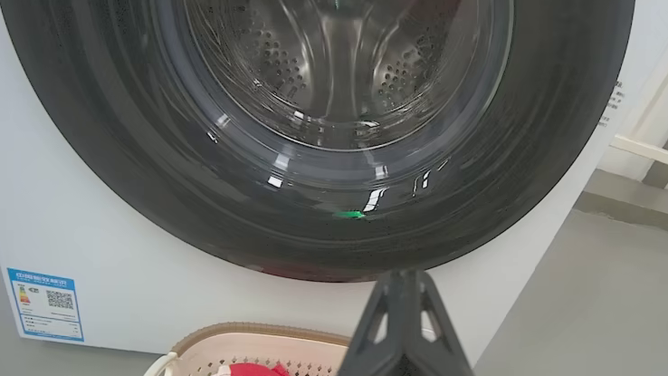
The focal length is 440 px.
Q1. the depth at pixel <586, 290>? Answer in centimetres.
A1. approximately 97.2 cm

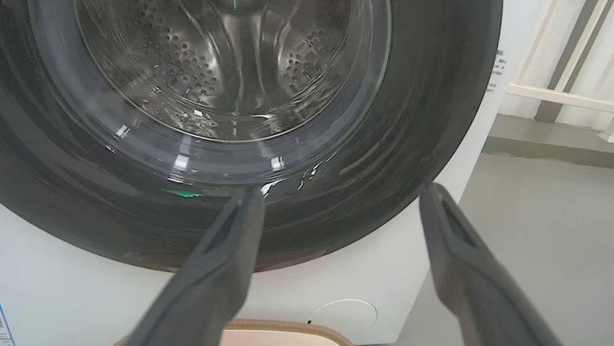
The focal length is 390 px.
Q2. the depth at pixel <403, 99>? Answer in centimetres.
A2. approximately 39.2 cm

